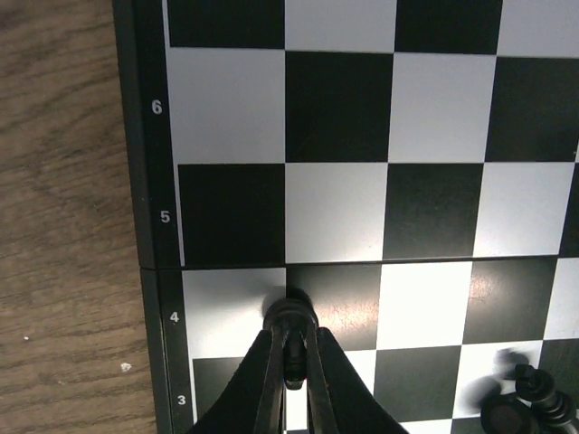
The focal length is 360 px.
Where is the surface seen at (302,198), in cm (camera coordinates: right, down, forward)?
(0.3, -0.7, 10.9)

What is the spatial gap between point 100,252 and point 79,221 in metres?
0.013

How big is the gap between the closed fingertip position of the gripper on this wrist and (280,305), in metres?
0.020

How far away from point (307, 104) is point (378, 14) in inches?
1.25

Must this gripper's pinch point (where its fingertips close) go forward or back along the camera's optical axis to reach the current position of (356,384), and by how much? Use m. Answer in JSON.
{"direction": "back", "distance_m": 0.033}

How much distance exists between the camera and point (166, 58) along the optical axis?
0.097 m

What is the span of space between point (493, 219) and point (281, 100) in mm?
79

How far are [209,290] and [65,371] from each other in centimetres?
7.1

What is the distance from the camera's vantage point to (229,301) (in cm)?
11.5

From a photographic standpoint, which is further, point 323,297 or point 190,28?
point 323,297

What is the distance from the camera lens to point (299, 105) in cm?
10.3

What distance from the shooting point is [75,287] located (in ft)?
0.412

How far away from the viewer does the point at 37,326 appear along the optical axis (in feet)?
0.419

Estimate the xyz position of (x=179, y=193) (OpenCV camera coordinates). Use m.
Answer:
(-0.034, -0.008, 0.106)

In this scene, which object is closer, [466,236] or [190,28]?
[190,28]

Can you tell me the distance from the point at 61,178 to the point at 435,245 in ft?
0.415

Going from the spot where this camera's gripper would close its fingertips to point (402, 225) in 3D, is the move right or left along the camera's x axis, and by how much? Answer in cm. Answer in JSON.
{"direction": "right", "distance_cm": 3.5}

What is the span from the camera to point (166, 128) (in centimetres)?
10.1

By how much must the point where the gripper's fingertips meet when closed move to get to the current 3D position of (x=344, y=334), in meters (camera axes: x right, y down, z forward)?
(0.017, 0.005, 0.026)

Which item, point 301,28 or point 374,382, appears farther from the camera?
point 374,382

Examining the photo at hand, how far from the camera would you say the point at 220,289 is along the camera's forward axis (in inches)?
4.48

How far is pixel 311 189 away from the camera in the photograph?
4.29 inches

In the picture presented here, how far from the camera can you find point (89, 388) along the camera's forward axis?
0.443 ft

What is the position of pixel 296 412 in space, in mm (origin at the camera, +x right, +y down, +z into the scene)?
(1, 69, 127)

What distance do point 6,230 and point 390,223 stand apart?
0.422 ft
